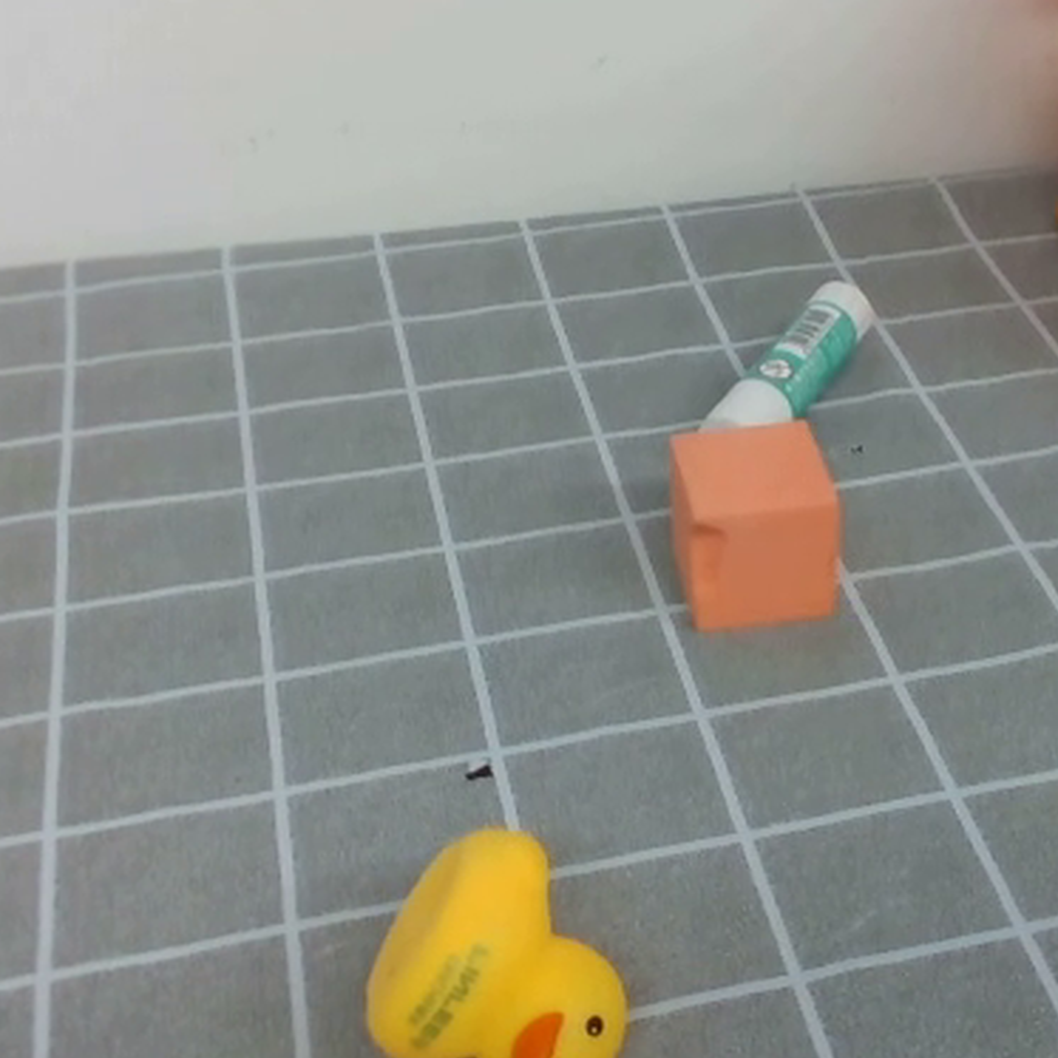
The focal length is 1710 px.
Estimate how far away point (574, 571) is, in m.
0.46
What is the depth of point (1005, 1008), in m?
0.35
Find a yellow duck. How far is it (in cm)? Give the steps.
Location: (477, 979)
Opposite edges: (391, 928), (621, 990)
Size in the image = sqrt((621 - 391)^2 + (990 - 928)^2) = 238 px
Physical size: about 4.6 cm
Distance from the camera = focal length * physical size / size in the image = 1710 * 4.6 / 238 = 33.1 cm
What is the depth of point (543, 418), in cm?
51.0
